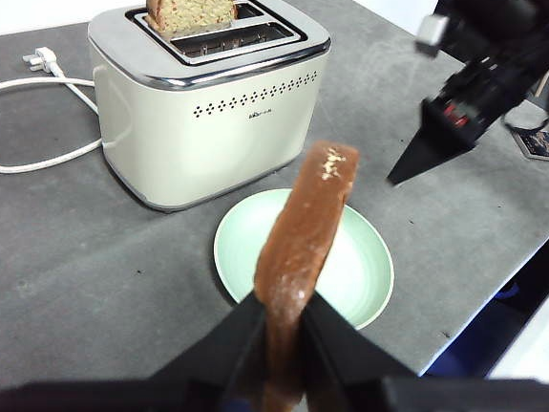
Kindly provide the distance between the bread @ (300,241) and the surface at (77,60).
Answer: 71.6 centimeters
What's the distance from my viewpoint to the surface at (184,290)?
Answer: 44.4 centimeters
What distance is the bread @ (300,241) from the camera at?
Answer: 11.1 centimeters
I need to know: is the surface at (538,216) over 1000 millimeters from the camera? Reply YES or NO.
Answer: NO
